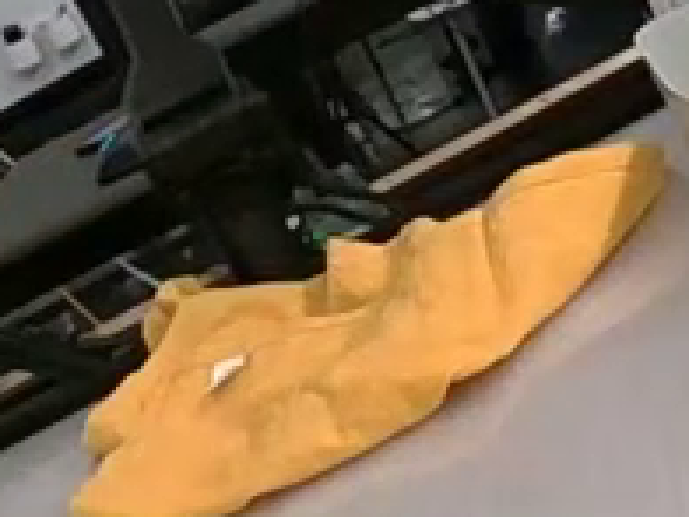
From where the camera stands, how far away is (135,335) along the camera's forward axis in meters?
0.816

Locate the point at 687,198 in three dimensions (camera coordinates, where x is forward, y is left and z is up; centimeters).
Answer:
(61.9, -18.2, 3.0)

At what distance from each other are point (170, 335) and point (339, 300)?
11.3 cm

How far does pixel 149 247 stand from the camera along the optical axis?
0.987 meters

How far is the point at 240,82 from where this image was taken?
2.431 ft

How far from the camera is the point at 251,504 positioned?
524 millimetres

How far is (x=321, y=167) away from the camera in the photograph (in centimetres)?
85.9

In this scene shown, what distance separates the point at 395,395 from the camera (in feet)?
1.703

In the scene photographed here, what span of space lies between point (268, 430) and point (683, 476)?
0.715 feet

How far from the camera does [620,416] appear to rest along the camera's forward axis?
449mm

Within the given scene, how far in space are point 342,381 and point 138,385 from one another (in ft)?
0.655

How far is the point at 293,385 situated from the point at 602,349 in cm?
16.1

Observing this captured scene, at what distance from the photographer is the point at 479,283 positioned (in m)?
0.572

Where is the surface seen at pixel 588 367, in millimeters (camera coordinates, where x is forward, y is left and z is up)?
(498, -106, -48)

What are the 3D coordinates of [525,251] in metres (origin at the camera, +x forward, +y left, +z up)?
(0.579, -0.090, 0.002)

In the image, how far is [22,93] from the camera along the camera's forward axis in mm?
2064
